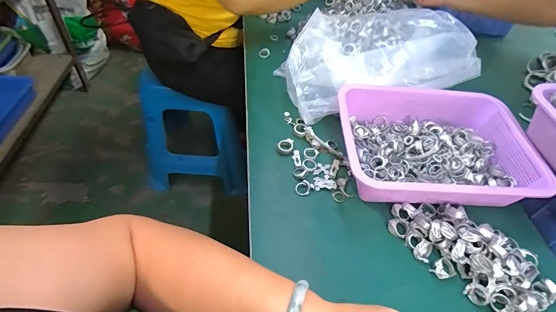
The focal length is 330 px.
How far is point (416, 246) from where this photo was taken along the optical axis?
434 millimetres

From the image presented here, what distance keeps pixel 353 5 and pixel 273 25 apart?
8.08 inches

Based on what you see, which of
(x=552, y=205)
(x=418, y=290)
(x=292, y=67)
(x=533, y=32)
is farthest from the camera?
(x=533, y=32)

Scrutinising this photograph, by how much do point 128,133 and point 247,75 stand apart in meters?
0.987

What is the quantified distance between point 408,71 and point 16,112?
4.342 ft

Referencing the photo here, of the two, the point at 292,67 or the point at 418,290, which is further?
the point at 292,67

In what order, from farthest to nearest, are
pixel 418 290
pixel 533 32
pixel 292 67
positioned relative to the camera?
1. pixel 533 32
2. pixel 292 67
3. pixel 418 290

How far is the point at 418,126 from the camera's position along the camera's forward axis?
559mm

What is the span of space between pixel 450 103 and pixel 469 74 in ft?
0.245

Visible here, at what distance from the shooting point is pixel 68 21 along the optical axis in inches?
57.25

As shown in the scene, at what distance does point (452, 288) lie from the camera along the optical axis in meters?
0.411

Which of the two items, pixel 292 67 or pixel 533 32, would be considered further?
pixel 533 32

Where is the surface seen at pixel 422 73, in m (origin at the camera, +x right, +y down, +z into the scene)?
(0.263, -0.151, 0.585)

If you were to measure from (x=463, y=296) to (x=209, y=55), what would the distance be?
77.9 centimetres

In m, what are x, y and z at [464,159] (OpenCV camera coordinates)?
(0.294, 0.005, 0.499)

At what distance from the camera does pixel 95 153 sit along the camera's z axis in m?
1.422

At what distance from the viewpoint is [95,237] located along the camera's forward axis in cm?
27.9

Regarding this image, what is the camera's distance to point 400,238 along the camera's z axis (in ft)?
1.479

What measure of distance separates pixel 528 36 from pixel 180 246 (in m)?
1.064

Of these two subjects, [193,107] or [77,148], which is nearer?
[193,107]

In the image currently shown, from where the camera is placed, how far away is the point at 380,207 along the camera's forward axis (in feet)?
1.599

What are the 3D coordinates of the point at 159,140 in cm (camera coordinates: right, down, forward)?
(-41.7, -5.3, 119.5)

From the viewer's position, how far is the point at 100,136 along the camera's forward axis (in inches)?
57.88
